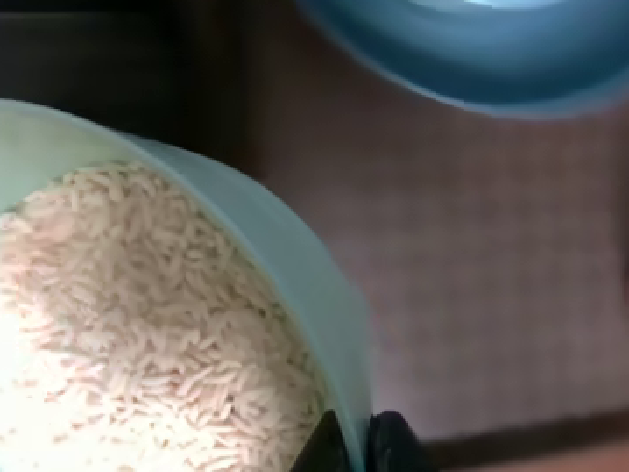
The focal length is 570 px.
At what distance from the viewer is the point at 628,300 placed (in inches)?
10.51

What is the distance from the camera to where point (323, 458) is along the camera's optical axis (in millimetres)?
74

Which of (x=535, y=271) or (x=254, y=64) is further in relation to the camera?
(x=535, y=271)

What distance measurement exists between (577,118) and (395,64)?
4.29 inches

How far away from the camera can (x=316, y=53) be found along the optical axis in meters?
0.24

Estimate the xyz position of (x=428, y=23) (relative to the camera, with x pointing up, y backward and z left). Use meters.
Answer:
(0.090, -0.239, -0.049)

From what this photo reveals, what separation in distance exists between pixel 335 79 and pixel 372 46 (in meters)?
0.04

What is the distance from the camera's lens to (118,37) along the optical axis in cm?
22.9

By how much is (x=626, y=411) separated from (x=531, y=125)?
14.9 cm

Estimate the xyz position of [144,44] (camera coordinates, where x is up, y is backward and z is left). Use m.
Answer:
(0.076, -0.231, 0.067)

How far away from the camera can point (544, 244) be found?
10.24 inches

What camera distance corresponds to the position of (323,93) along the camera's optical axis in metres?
0.24

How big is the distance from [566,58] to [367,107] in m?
0.08

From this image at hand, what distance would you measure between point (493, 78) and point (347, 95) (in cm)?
6.1

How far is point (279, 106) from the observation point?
241mm

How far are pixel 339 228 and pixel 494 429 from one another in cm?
12.0

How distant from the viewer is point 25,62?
8.88 inches

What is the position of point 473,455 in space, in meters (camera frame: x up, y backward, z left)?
(-0.102, -0.260, -0.075)

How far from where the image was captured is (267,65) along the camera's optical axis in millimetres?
239

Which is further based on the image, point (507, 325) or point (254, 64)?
point (507, 325)
